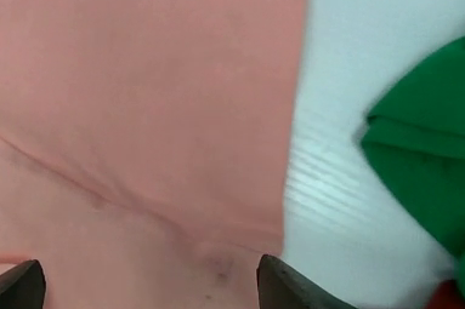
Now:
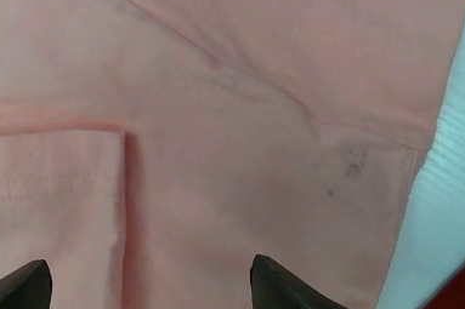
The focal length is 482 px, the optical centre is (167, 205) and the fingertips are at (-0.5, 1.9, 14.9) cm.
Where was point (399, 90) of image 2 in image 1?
[251, 207]
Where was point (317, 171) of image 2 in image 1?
[195, 281]
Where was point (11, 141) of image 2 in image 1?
out of view
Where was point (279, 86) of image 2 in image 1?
[156, 213]
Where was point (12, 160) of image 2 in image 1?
out of view
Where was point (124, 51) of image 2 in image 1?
[22, 195]
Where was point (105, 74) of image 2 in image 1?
[6, 215]
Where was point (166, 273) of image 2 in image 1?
out of view
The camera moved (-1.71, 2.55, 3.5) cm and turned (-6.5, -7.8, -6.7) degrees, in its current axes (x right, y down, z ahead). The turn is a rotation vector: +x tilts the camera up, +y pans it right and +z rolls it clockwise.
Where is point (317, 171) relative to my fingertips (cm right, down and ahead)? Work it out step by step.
In image 1: (195, 281)
Lens distortion: small
Without the rotation = (195, 281) rotated by (6.5, 7.8, 6.7) degrees = (255, 233)
Shift in x = 255 − 317 = -62 px
Pixels from centre = 255 − 167 = 88 px
Depth = (focal length × move right − pixels from centre × move ahead) / shift = (482 × (-1.71) − 88 × 3.5) / (-62) = (-824.22 − 308) / (-62) = -1132.22 / (-62) = 18.3 cm
Right of the camera = (x − centre x) × depth / focal length = (317 − 167) × 18.3 / 482 = 5.7 cm
Down from the camera = (y − centre y) × depth / focal length = (171 − 205) × 18.3 / 482 = -1.3 cm
From the fingertips = (right, down, depth) − fingertips = (5.7, -1.3, 18.3) − (-0.5, 1.9, 14.9) = (6.2, -3.2, 3.4) cm
Between the fingers? no
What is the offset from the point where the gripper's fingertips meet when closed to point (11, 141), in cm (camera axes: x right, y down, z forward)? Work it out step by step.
In image 1: out of view, so can't triangulate
Estimated depth ≈ 20.7 cm
Right of the camera = (x − centre x) × depth / focal length = (11 − 167) × 20.7 / 482 = -6.7 cm
Down from the camera = (y − centre y) × depth / focal length = (141 − 205) × 20.7 / 482 = -2.7 cm
From the fingertips = (right, down, depth) − fingertips = (-6.7, -2.7, 20.7) − (-0.5, 1.9, 14.9) = (-6.2, -4.6, 5.8) cm
Between the fingers? no
